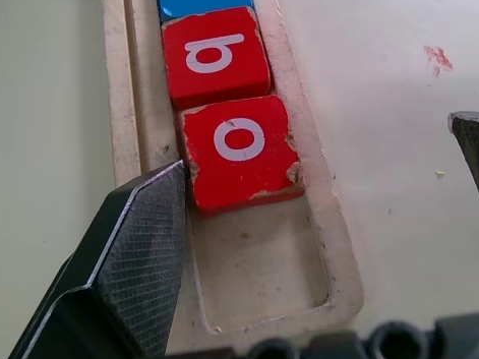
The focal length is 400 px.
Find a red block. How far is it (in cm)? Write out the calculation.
Pixel: (244, 165)
Edges: (231, 100), (252, 205)
Apparent size = sqrt((252 - 231)^2 + (205 - 100)^2) = 107 px
Real size: about 3.0 cm
Distance from the camera = focal length * real size / apparent size = 400 * 3.0 / 107 = 11.2 cm
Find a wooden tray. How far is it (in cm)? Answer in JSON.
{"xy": [270, 272], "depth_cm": 10.6}
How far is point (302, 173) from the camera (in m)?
0.111
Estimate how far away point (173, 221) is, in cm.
8.8
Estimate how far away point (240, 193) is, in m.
0.104
